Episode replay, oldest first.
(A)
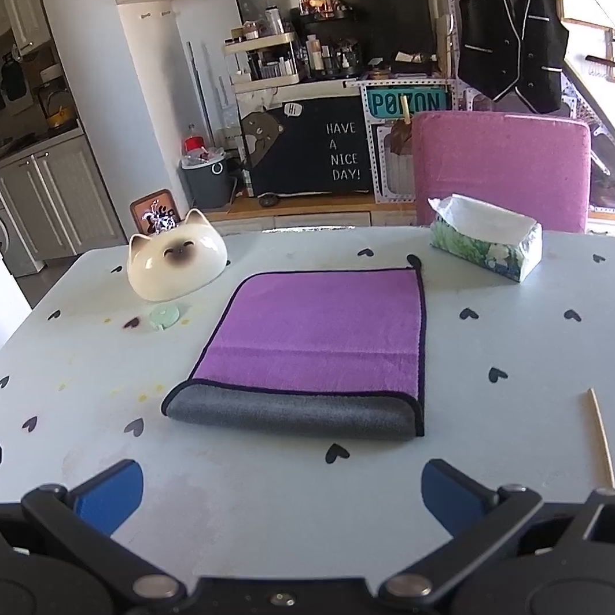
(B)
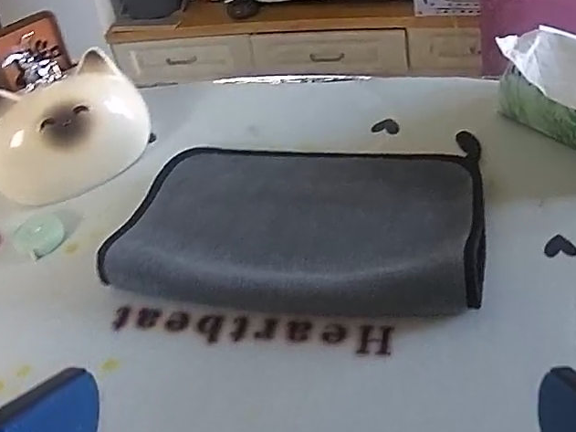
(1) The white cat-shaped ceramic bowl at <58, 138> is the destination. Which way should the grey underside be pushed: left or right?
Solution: Left
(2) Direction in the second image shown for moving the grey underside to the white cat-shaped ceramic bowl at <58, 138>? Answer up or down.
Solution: Up
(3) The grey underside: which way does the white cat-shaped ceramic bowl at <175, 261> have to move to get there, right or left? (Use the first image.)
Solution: Right
